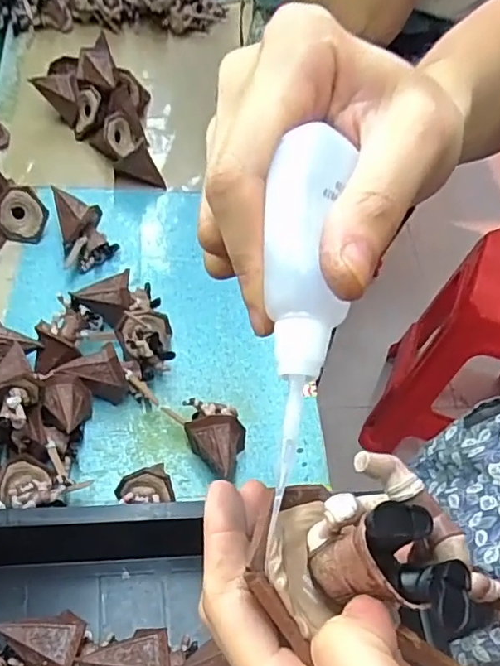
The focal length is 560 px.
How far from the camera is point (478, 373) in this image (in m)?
1.64

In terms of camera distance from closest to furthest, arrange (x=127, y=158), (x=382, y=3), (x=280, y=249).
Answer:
(x=280, y=249)
(x=382, y=3)
(x=127, y=158)

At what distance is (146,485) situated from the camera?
0.52 meters

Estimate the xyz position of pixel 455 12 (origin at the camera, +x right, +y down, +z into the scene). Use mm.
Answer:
(206, -305, 748)

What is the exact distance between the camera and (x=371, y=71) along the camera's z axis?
7.78 inches

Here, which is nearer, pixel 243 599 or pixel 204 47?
pixel 243 599

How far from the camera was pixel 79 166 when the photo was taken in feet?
2.99

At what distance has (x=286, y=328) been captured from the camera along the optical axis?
6.87 inches

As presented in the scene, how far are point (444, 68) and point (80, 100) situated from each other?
2.479 ft

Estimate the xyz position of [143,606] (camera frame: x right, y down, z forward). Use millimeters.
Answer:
(-102, 260, 473)

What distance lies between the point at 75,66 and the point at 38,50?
0.428ft

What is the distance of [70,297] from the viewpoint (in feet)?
2.16

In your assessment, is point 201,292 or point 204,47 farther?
point 204,47

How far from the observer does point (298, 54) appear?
0.622ft

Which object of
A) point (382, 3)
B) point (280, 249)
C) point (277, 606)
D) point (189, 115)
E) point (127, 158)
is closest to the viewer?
point (277, 606)

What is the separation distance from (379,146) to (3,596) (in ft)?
1.60

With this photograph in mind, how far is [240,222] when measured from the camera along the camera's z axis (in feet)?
0.59

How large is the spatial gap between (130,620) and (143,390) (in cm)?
25.7

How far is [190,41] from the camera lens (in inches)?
43.95

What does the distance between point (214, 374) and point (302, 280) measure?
521mm

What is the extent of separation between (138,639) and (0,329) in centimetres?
36.9

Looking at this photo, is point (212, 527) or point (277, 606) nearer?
point (277, 606)

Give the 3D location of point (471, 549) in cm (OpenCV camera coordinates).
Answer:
(16.3, 16.1, 39.6)
